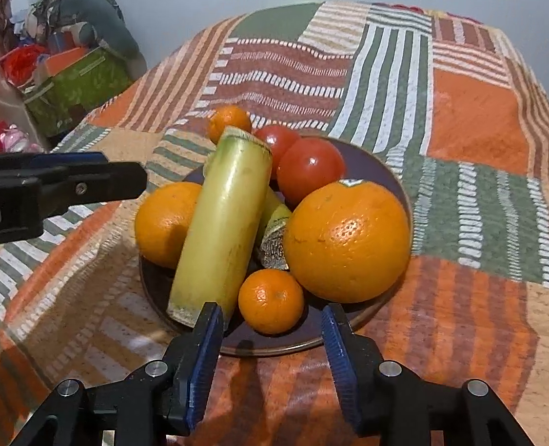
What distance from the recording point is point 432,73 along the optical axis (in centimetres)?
30.9

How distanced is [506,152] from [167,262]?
1.019 feet

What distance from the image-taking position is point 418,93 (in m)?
0.296

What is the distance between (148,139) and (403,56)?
0.361m

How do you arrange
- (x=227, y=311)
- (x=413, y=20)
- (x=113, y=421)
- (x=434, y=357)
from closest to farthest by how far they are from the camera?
(x=113, y=421) < (x=434, y=357) < (x=227, y=311) < (x=413, y=20)

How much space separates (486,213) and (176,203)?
0.708 ft

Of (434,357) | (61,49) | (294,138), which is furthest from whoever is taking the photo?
(61,49)

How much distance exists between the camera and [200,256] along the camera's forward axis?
150mm

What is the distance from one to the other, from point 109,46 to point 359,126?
1451 mm

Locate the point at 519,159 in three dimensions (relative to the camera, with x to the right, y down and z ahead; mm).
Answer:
(238, -66, 218)

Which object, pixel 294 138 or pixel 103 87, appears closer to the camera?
pixel 294 138

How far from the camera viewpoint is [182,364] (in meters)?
0.077

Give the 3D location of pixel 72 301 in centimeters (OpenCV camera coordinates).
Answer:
(-16.3, 6.2, 19.9)

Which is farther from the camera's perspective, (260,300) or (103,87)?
(103,87)

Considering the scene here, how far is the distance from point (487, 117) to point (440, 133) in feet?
0.223

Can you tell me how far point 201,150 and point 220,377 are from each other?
9.65 inches

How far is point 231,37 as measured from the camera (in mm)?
397

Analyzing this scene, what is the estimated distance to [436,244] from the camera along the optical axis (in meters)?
0.172

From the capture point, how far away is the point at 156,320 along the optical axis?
174 mm

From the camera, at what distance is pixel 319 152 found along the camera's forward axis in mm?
195

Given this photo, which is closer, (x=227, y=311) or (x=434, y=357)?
(x=434, y=357)

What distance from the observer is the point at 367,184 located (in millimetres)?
145

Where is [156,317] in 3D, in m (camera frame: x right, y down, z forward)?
(-0.076, 0.060, 0.176)
